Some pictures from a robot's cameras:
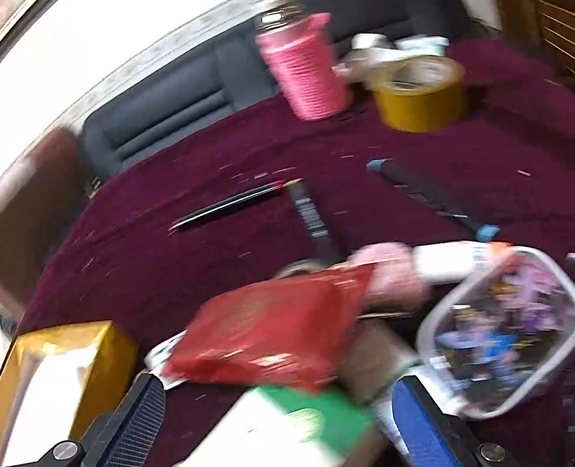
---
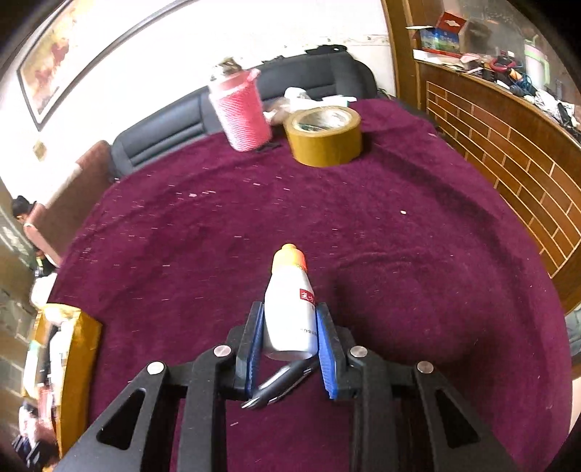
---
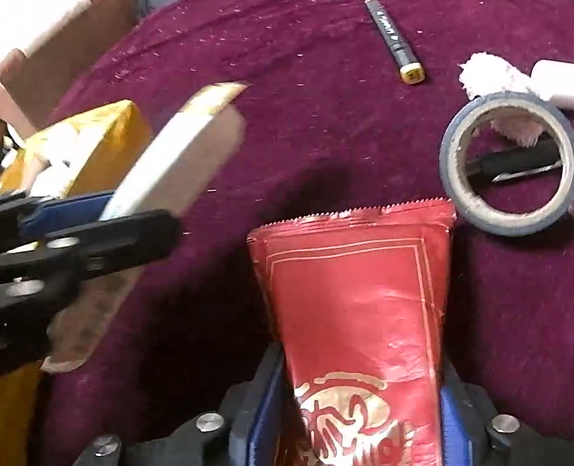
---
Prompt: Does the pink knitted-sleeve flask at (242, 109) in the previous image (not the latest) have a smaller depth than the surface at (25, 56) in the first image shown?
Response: Yes

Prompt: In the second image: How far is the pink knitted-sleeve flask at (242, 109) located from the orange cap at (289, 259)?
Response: ~30.0 cm

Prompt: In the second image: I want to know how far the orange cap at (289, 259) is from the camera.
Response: ~13.4 cm

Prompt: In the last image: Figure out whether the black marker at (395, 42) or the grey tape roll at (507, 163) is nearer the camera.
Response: The grey tape roll

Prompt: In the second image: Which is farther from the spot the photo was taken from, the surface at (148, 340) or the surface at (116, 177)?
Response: The surface at (116, 177)

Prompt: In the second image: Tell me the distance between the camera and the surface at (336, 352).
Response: ~7.4 cm

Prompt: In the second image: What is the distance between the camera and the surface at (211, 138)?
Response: ~46.7 cm

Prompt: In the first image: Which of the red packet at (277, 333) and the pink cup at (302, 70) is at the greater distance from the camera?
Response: The pink cup

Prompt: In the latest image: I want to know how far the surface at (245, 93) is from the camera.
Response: ~27.1 cm

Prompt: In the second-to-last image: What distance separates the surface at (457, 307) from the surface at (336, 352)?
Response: ~13.2 cm

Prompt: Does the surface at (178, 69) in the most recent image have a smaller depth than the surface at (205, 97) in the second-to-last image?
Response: Yes

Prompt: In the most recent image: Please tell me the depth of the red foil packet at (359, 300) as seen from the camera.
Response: ~11.0 cm

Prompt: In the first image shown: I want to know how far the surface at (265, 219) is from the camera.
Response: ~36.5 cm

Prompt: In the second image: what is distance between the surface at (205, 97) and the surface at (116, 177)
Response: ~90.5 cm

